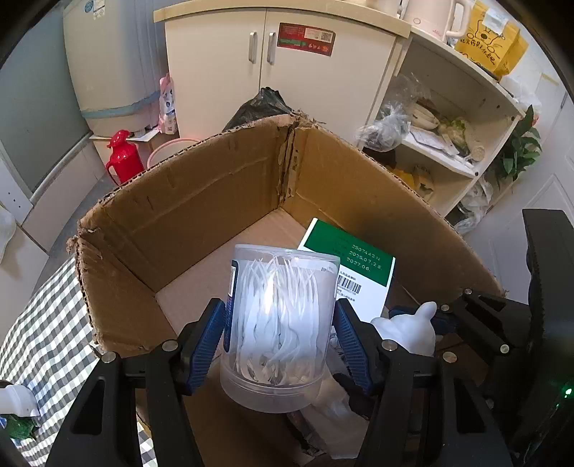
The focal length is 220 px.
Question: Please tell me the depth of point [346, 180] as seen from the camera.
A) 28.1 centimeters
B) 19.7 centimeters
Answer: B

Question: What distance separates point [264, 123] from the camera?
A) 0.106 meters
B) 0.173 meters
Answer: B

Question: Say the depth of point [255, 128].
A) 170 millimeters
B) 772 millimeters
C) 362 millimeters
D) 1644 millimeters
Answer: A

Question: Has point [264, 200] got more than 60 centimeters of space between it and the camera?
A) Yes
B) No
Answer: B

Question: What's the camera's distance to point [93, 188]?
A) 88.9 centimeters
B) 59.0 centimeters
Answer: A

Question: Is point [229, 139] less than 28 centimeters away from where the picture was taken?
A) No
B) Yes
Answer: B

